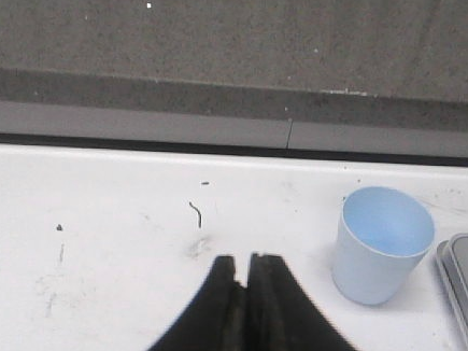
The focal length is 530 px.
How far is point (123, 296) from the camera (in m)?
0.439
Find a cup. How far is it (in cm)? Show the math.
Location: (385, 234)
Opposite edges: (371, 304), (394, 190)
Size in the image = √((394 − 371)² + (304 − 190)²) = 116 px
Actual size ≈ 9.9 cm
Depth = focal length × actual size ÷ size in the image = 530 × 9.9 ÷ 116 = 45.2 cm
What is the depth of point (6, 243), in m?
0.465
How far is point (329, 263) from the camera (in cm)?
49.0
